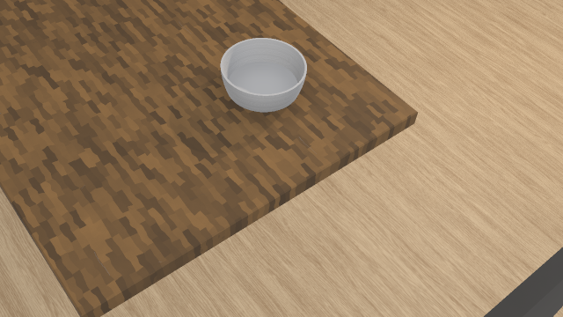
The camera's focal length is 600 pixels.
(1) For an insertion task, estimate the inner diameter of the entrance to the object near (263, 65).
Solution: about 130 mm
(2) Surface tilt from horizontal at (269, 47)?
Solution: about 81°
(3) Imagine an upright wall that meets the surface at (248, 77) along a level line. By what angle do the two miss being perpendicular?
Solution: about 0°
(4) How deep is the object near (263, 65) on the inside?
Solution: about 41 mm
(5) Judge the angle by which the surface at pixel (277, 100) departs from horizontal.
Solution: about 81°
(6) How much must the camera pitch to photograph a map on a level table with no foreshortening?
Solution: about 40°
